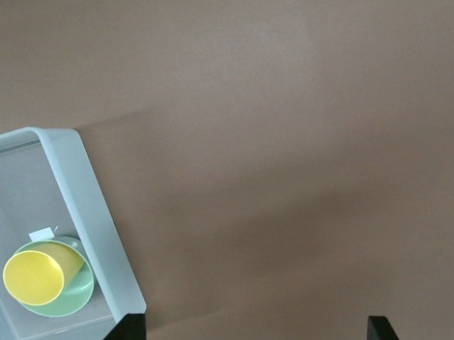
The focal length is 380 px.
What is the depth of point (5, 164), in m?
0.546
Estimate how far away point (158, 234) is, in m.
0.577
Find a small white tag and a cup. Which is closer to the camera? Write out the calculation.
Small white tag: at (48, 233), depth ≈ 57.1 cm
Cup: at (38, 272), depth ≈ 46.0 cm
Compare the depths: 46.0 < 57.1
Answer: cup
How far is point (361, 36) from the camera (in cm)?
51.5
